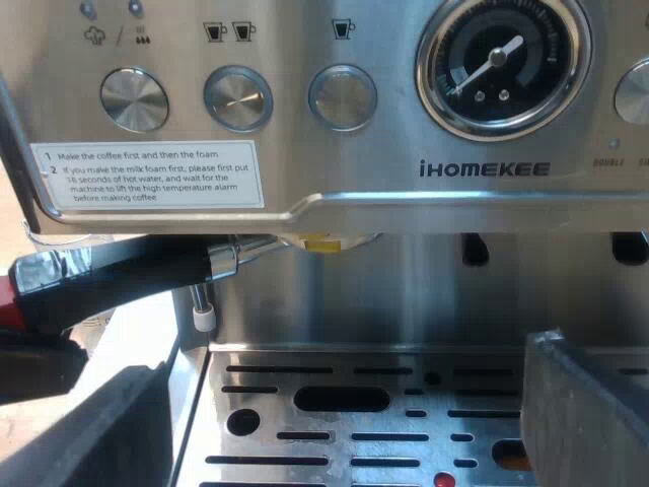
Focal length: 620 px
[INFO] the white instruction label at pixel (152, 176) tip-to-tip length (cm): 7.0
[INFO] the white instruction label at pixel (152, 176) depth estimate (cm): 19.9
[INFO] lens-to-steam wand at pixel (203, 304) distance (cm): 37.6
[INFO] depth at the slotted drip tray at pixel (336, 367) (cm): 38.6
